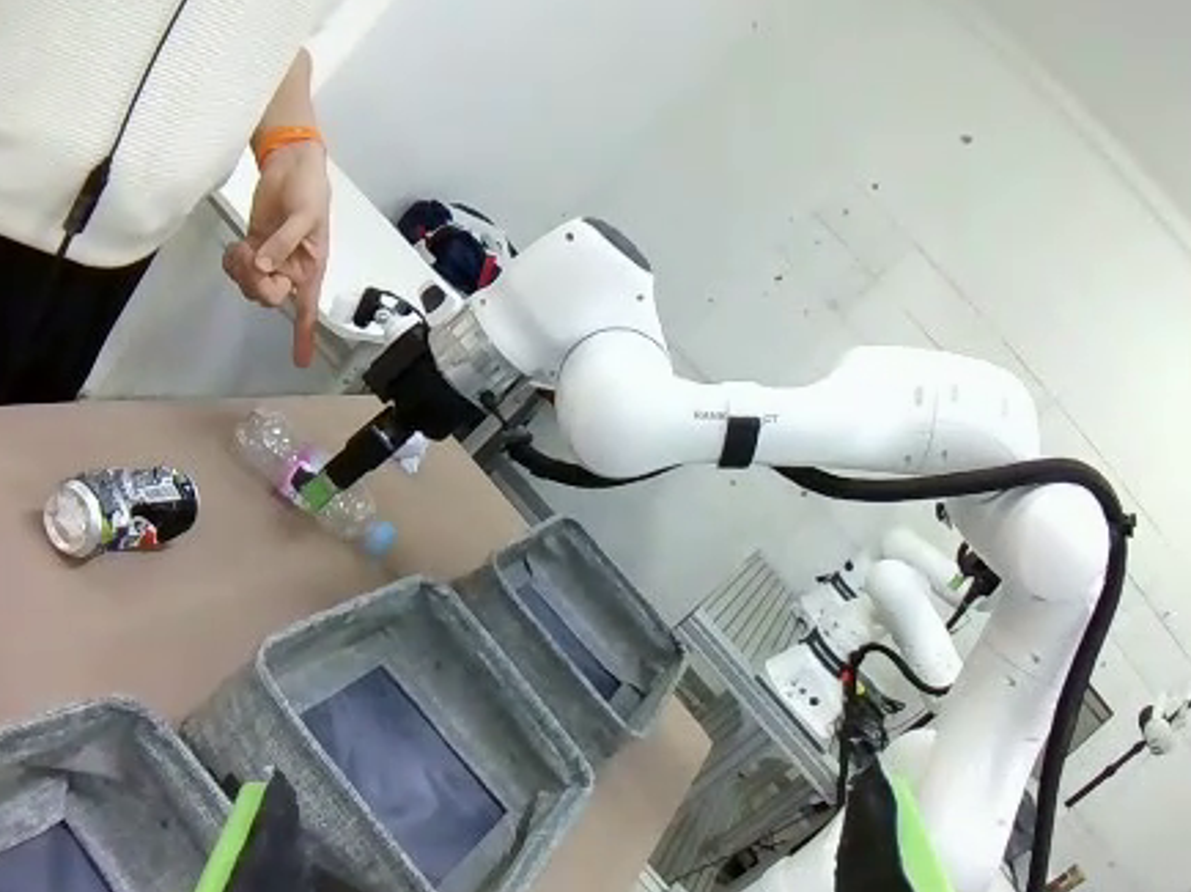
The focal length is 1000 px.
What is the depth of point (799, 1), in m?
3.442
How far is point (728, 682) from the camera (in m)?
2.048
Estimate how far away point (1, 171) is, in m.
0.633
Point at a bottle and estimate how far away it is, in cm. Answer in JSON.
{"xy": [267, 440], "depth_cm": 89.4}
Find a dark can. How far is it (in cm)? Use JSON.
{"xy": [119, 509], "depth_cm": 64.0}
